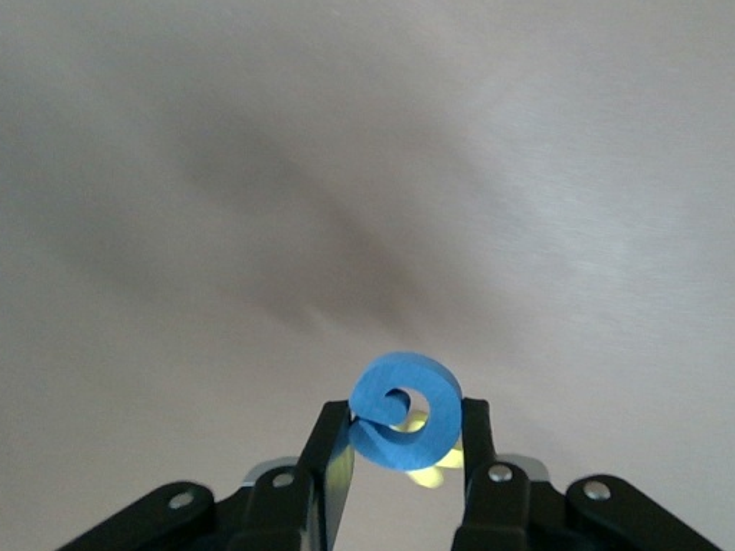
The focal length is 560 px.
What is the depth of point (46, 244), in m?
0.222
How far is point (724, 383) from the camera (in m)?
0.229
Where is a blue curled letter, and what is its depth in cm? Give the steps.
Location: (378, 399)
Opposite edges: (405, 352), (405, 469)
Size in pixels = 469 - 352 = 117 px
True size ≈ 3.3 cm
Distance = focal length * true size / size in pixels = 560 * 3.3 / 117 = 15.8 cm
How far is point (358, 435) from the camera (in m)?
0.154
